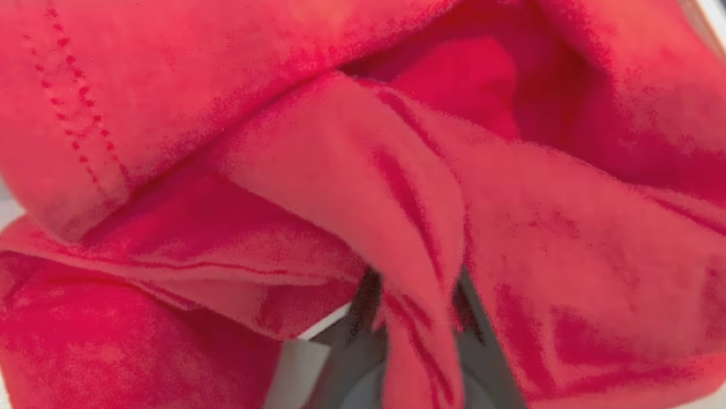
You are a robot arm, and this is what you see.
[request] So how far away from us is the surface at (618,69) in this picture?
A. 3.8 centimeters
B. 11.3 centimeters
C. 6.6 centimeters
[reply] B.
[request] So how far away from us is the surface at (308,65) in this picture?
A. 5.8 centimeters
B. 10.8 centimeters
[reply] B.
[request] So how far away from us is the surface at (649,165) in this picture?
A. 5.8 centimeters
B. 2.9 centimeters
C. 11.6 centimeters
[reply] C.
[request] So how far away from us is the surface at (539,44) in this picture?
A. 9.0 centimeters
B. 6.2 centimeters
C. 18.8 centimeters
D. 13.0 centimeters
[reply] D.
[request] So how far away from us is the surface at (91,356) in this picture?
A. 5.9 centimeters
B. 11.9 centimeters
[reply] B.
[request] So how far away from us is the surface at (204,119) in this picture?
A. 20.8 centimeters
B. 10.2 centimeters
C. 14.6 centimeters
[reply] B.
